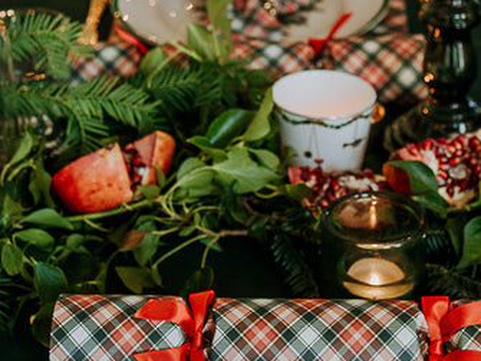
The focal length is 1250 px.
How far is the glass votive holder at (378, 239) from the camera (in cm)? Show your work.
Edge pixels: (372, 192), (372, 299)
Actual size ≈ 7.0 cm
Size in pixels = 299 − 192 = 107 px
Distance from the camera = focal length × actual size ÷ size in pixels = 1250 × 7.0 ÷ 107 = 81.8 cm
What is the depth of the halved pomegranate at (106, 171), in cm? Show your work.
Edge pixels: (54, 193), (175, 148)
Actual size ≈ 9.3 cm
Size in pixels = √((175 − 54)² + (193 − 148)²) = 129 px
Distance from the camera = focal length × actual size ÷ size in pixels = 1250 × 9.3 ÷ 129 = 90.1 cm
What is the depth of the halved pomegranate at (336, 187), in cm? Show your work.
Edge pixels: (287, 179), (385, 184)
Actual size ≈ 7.2 cm
Size in pixels = √((385 − 287)² + (184 − 179)²) = 98 px
Distance from the camera = focal length × actual size ÷ size in pixels = 1250 × 7.2 ÷ 98 = 91.8 cm
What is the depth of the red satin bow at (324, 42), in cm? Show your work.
Edge pixels: (350, 11), (313, 59)
Actual size ≈ 5.4 cm
Size in pixels = √((350 − 313)² + (59 − 11)²) = 61 px
Distance from the camera = focal length × actual size ÷ size in pixels = 1250 × 5.4 ÷ 61 = 110.7 cm
